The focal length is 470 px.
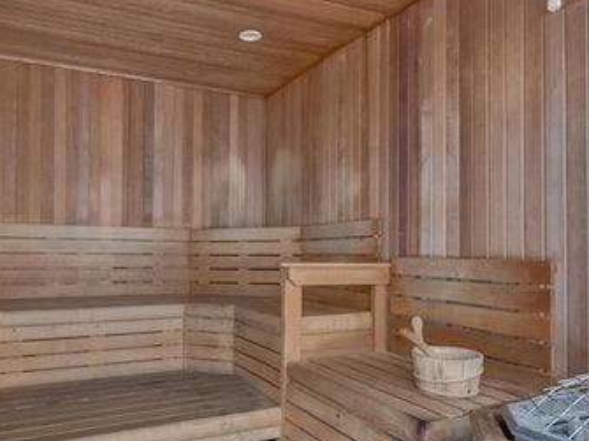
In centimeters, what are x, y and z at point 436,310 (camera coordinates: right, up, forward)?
(73, -48, 252)

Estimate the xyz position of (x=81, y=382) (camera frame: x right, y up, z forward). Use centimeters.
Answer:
(-132, -100, 273)

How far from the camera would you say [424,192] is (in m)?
2.72

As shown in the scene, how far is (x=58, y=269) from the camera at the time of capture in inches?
141

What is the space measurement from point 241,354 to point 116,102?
2434 mm

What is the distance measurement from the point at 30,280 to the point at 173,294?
113 centimetres

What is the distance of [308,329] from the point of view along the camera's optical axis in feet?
8.22

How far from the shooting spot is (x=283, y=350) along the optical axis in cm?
241

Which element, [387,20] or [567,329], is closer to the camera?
[567,329]

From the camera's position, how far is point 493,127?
2.36 metres

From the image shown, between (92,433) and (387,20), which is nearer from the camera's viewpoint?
(92,433)

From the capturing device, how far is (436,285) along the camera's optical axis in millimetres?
2538

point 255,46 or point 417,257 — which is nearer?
point 417,257

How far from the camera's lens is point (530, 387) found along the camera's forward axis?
2054mm

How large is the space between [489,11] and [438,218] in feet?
3.35

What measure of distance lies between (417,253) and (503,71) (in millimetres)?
1003

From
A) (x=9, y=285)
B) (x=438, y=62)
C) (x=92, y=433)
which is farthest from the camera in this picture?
(x=9, y=285)

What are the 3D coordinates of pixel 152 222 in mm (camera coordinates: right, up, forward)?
(-1282, -23, 4082)

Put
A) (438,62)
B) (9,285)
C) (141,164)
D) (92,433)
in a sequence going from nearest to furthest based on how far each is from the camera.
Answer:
(92,433) < (438,62) < (9,285) < (141,164)

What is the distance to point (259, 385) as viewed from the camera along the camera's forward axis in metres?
2.70

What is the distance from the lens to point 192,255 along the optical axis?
4100 millimetres

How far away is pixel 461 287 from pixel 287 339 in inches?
35.8

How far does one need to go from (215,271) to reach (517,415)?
9.79ft
